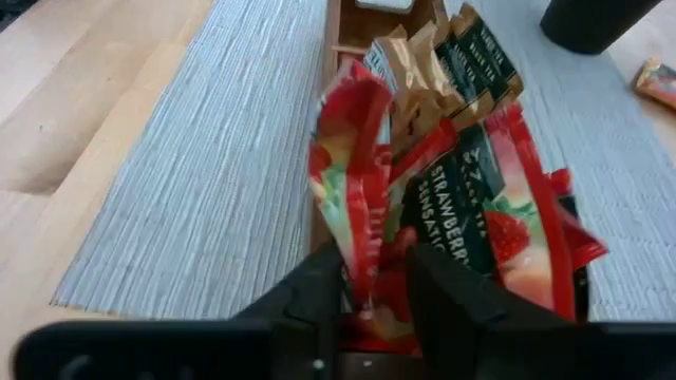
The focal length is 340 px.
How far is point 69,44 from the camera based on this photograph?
222 millimetres

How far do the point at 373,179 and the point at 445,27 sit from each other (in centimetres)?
10.6

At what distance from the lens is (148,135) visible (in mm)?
194

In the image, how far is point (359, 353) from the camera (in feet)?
0.30

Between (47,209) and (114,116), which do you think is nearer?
(47,209)

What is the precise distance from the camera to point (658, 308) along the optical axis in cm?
18.3

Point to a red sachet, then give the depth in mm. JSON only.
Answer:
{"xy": [354, 181], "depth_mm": 103}

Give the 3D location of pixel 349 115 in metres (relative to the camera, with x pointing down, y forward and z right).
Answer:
(-0.023, 0.105, 0.003)

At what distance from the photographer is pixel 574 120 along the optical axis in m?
0.25

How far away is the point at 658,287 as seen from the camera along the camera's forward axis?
18.9 centimetres

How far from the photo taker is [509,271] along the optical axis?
0.10 metres

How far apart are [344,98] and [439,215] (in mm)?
49

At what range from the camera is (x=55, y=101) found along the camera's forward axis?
0.20 m

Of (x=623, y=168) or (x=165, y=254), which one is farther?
(x=623, y=168)

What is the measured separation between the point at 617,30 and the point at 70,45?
0.42 m

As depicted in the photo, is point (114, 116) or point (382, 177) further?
point (114, 116)

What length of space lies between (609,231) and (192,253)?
0.24 metres

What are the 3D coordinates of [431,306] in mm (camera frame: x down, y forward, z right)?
(27, 82, 22)
